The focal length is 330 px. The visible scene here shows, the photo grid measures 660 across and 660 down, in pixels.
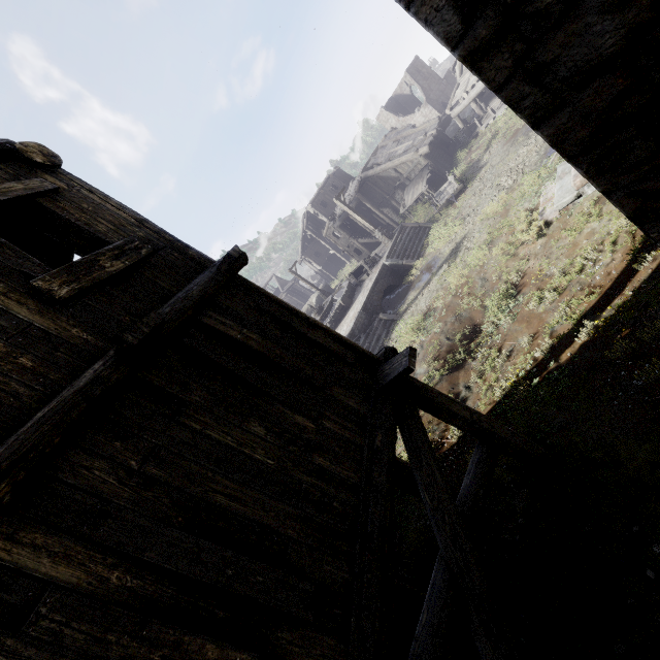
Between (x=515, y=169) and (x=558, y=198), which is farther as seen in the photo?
(x=515, y=169)

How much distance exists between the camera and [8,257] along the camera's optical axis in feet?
9.97

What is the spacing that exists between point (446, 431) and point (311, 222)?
141 ft

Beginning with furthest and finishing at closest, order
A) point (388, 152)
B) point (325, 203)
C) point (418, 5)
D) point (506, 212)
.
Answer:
point (325, 203), point (388, 152), point (506, 212), point (418, 5)

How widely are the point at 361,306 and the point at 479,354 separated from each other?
351 inches

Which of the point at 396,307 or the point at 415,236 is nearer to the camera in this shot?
the point at 396,307

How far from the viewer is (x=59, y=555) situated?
1989mm

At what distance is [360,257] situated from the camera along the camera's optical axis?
1371 inches

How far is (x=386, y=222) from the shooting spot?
1280 inches

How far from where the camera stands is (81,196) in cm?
405

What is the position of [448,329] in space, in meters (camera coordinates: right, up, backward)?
(4.48, 0.02, -12.53)

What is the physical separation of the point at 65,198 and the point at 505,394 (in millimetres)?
9450

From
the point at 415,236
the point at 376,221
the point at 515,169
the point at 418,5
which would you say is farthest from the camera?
the point at 376,221

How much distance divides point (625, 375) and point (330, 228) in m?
29.9

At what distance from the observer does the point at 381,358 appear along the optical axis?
17.4 ft

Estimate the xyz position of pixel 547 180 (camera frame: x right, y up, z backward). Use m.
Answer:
(8.06, 5.53, -12.25)

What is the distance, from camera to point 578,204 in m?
10.1

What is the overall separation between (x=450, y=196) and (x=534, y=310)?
1331 cm

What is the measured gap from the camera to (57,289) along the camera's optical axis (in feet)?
9.96

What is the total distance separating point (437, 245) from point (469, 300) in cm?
658

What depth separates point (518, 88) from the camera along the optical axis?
1.88m

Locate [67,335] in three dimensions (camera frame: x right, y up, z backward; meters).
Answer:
(-2.30, -0.05, -2.90)

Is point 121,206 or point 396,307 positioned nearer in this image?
point 121,206
